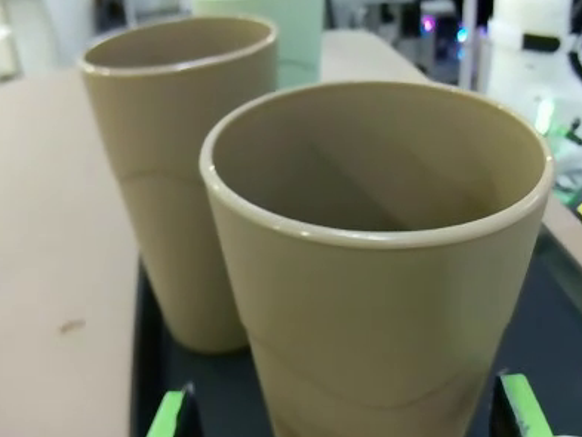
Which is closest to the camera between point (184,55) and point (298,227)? Point (298,227).
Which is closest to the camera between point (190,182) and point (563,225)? Point (190,182).
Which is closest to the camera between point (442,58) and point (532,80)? Point (532,80).
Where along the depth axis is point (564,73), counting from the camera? 67.5 cm.
